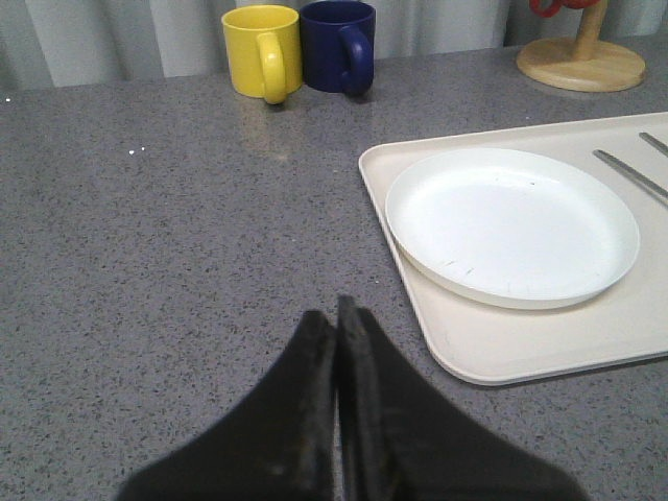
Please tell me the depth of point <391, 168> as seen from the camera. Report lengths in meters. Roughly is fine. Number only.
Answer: 0.48
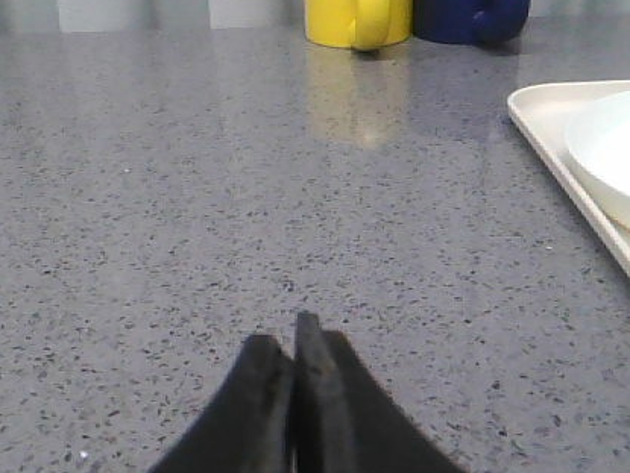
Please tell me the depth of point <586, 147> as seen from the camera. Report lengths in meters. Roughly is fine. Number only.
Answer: 0.36
